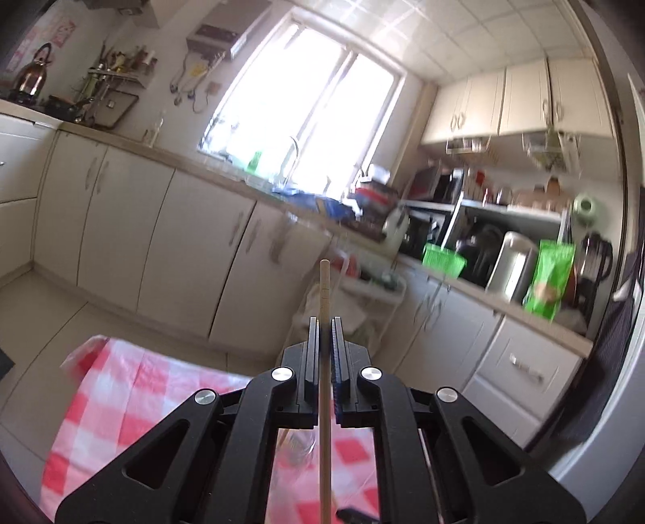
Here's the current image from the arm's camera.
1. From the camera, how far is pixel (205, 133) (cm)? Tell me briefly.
From where the picture was taken, pixel (205, 133) is about 128.6 cm away.
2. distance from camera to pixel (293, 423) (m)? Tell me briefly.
The estimated depth of pixel (293, 423) from the camera is 0.068 m.
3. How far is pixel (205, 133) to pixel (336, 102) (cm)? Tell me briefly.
Between pixel (205, 133) and pixel (336, 102), the distance is 95.9 cm.
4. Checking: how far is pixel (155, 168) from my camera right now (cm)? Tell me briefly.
From the lens, pixel (155, 168) is about 78.5 cm away.
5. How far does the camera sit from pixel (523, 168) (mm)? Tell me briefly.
Pixel (523, 168) has a depth from the camera of 1076 mm.
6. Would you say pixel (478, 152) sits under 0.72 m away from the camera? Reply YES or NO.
NO
